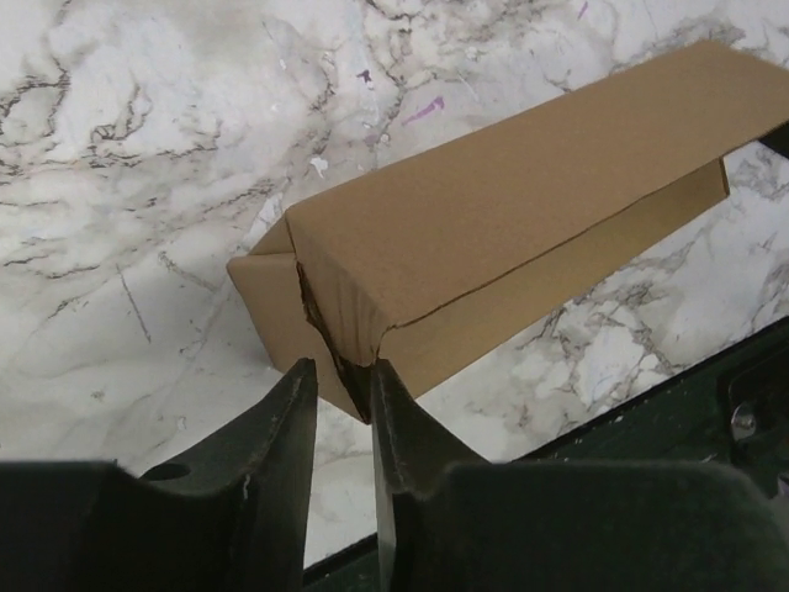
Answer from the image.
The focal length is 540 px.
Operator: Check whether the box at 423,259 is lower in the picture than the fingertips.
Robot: No.
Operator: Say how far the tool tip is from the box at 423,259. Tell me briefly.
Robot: 1.7 inches away.
